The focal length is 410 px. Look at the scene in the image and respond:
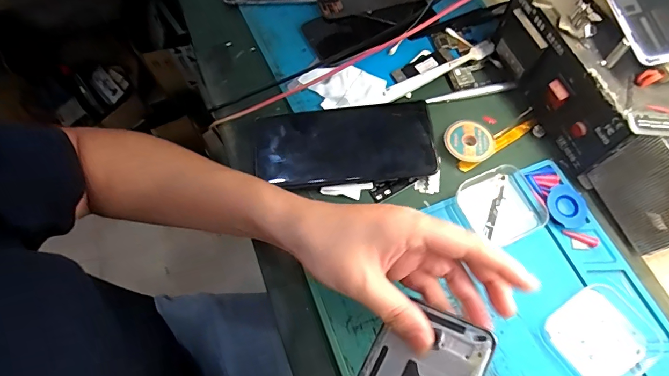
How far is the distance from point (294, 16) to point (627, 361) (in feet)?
1.406

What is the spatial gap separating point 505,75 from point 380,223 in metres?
0.253

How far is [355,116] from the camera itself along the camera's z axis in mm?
379

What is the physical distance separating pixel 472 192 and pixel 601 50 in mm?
148

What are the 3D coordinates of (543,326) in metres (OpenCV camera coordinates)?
(0.162, 0.108, 0.319)

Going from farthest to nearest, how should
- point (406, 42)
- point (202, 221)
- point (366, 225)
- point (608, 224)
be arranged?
1. point (406, 42)
2. point (608, 224)
3. point (202, 221)
4. point (366, 225)

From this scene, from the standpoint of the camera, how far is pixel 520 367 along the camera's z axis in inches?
12.08

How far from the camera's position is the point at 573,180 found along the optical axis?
0.368 meters

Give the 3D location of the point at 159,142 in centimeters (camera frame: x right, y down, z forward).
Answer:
(-14.8, -3.8, 34.1)

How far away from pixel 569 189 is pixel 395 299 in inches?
7.97

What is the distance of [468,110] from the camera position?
40.1 cm

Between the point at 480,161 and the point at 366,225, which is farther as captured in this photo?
the point at 480,161

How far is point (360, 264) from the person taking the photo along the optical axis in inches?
10.00

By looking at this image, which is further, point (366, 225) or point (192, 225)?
point (192, 225)

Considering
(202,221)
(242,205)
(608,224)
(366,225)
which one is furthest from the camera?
(608,224)

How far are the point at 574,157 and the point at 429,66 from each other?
16.0cm

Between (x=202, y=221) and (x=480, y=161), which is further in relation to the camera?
(x=480, y=161)

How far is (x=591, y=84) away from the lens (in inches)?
12.50

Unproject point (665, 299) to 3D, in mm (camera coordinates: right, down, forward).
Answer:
(265, 90, 329)

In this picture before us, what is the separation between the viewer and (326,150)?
1.217 feet

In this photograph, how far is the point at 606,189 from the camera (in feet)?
1.142

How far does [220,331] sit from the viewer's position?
522mm

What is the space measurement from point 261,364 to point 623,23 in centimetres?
49.9
